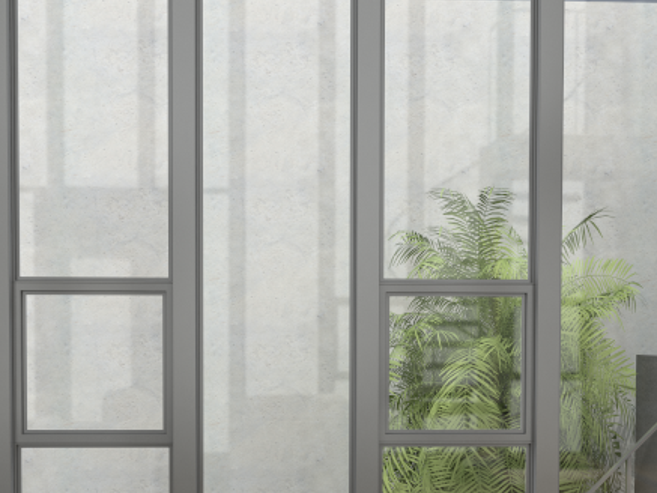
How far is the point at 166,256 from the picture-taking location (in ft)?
22.2

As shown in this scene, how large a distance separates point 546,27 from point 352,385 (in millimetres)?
2037

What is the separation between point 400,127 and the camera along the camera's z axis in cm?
683

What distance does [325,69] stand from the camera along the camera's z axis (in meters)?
6.84

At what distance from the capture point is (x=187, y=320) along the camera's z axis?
6.64 metres

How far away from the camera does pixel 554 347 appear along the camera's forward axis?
6686 mm

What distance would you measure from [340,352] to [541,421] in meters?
1.08

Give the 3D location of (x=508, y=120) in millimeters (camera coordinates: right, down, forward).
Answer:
(918, -633, 6851)

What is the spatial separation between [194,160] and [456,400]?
1788mm

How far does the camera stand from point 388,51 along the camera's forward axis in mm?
6850

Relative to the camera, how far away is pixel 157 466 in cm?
671

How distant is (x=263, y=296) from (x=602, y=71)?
6.80 feet

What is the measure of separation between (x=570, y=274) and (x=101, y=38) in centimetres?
264

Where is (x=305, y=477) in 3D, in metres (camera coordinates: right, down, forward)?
(-0.12, 1.18, 6.73)

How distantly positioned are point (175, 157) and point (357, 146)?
902mm

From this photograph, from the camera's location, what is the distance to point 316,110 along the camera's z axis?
6.82 m

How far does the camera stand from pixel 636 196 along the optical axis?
22.5ft

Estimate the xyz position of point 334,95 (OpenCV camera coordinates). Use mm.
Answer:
(32, -756, 6833)
